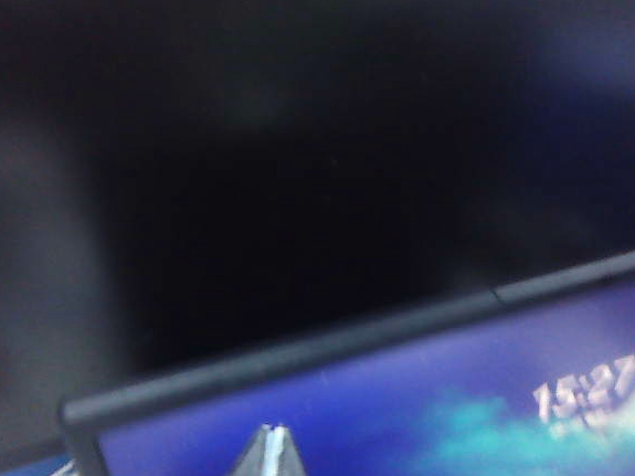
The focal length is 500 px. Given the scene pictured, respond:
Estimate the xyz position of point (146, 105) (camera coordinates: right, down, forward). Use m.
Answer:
(-0.077, -0.060, 0.226)

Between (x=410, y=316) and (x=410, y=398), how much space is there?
0.03 m

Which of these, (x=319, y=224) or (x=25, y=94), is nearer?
(x=25, y=94)

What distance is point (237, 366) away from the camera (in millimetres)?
149

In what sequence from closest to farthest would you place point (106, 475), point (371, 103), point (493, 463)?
point (106, 475) < point (493, 463) < point (371, 103)

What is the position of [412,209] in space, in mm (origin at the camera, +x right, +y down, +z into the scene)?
(58, -18, 305)

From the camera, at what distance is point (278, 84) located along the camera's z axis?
0.24 meters

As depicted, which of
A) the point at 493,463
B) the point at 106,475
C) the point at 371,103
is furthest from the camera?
the point at 371,103

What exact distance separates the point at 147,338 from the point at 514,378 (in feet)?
0.61

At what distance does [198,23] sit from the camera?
0.22 metres

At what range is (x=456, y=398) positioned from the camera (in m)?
0.18

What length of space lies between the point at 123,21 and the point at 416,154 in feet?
0.54

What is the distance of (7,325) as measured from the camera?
0.797ft

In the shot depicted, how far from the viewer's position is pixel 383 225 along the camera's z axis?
303mm

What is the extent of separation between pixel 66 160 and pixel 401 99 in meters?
0.17

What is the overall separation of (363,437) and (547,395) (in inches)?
2.93

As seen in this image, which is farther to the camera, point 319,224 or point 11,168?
point 319,224

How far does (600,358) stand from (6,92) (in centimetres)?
25.7

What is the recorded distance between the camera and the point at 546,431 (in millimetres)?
198

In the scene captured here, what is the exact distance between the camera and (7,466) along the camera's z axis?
275 mm

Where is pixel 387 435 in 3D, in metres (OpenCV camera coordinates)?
(0.024, 0.068, 0.174)

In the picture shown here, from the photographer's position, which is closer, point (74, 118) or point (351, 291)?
point (74, 118)

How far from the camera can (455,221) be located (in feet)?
1.05
